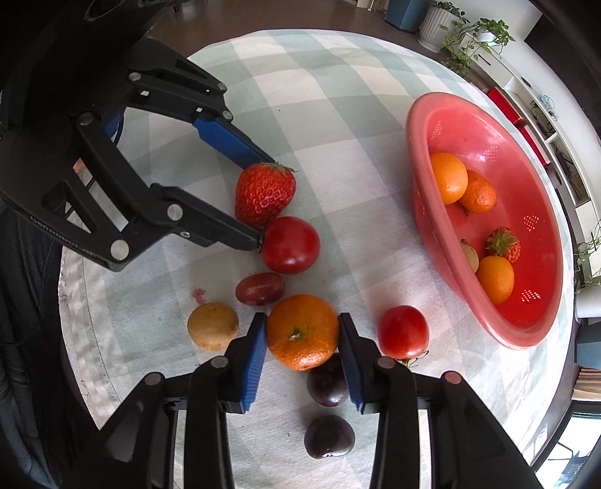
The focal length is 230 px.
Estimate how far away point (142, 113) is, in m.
0.15
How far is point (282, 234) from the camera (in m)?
0.11
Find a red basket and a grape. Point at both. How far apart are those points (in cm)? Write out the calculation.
Red basket: pixel (488, 324), depth ≈ 8.0 cm
Grape: pixel (260, 289), depth ≈ 11.6 cm
Difference in the image plane ≈ 11.1 cm
Depth difference = 11.6 − 8.0 = 3.6 cm
Straight-line distance = √(difference in the image plane² + depth difference²) = √(11.1² + 3.6²) = 11.7 cm
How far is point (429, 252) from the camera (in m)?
0.13
